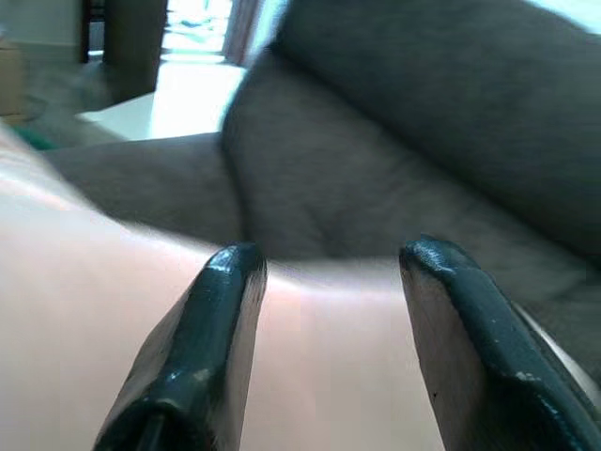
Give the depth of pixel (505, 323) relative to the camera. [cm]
6.1cm
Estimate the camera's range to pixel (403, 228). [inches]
20.0in
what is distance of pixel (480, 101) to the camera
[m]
0.446m
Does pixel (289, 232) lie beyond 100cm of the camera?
Nope
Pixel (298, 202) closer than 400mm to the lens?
Nope
